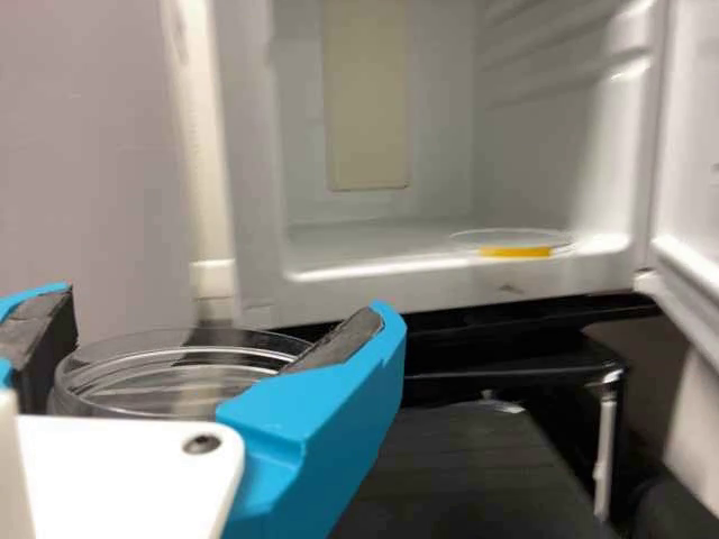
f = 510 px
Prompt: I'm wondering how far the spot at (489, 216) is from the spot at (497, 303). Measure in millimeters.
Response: 243

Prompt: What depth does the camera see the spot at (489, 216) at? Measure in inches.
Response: 23.2

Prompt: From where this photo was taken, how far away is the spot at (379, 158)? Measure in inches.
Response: 23.4

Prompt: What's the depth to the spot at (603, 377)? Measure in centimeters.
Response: 34.2

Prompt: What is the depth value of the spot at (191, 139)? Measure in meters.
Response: 0.322

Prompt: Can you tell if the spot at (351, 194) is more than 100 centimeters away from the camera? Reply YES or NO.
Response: NO.

